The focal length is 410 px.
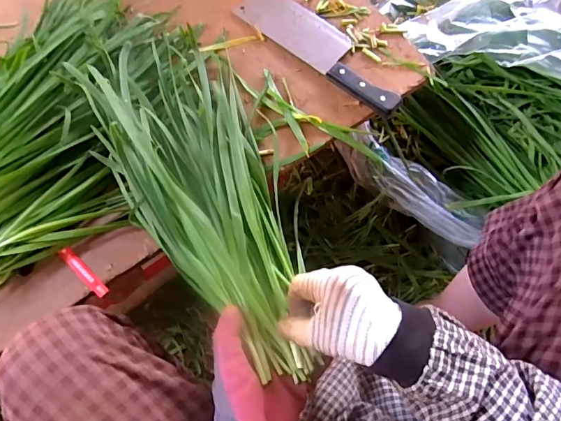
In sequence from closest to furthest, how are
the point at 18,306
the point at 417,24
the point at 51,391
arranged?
the point at 51,391, the point at 18,306, the point at 417,24

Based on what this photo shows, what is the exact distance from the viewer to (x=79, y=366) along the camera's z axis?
1.207 feet

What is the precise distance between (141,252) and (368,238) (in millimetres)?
388

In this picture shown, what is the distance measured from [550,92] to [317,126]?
41.9 cm

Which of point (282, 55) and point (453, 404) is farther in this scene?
point (282, 55)

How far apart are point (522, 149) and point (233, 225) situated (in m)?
0.463

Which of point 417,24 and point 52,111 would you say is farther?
point 417,24

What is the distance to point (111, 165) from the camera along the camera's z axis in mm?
467

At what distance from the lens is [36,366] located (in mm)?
362

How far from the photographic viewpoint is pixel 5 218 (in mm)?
457

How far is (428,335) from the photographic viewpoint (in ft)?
1.099

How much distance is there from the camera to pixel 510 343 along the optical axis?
15.48 inches

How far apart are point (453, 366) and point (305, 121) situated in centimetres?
31.1

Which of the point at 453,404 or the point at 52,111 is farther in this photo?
the point at 52,111

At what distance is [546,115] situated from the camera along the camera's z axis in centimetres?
63.5

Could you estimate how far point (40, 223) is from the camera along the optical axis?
455mm

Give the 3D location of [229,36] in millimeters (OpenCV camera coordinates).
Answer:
(-69, -238, 559)

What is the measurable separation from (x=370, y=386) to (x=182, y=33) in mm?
490

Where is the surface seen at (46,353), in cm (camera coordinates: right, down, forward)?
(-19.8, 12.1, 36.8)

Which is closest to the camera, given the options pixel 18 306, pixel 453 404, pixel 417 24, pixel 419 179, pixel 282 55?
pixel 453 404

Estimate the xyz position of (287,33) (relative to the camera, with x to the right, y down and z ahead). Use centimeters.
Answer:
(1.1, -24.4, 55.6)

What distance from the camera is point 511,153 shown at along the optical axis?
1.970ft

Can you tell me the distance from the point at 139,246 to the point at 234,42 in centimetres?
29.8
